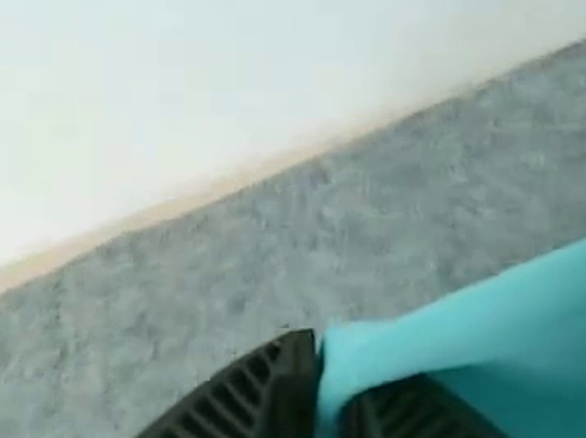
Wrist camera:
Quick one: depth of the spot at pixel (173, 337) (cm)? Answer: 27.8
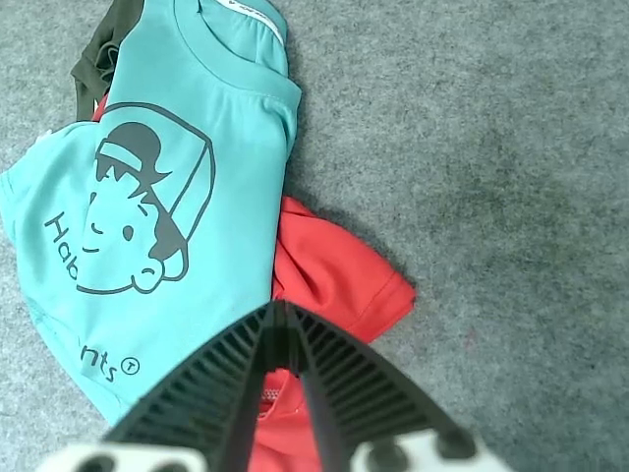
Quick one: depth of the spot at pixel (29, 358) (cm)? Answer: 32.7
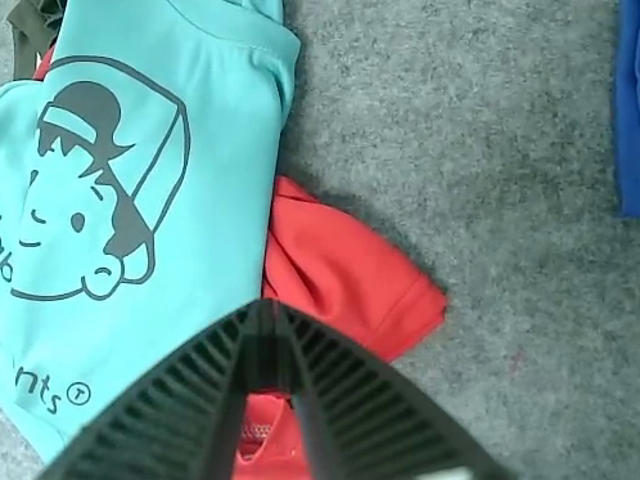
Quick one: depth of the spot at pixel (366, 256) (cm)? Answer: 27.2
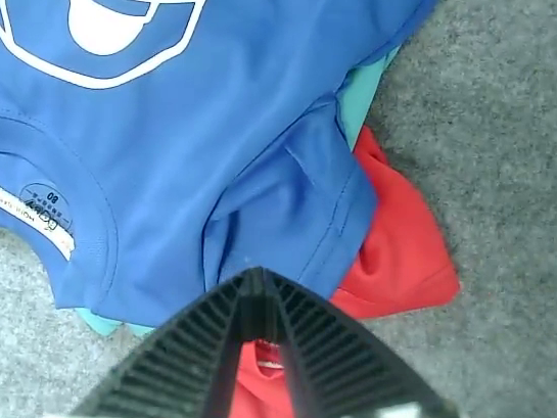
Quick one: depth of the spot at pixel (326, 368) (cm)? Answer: 9.1
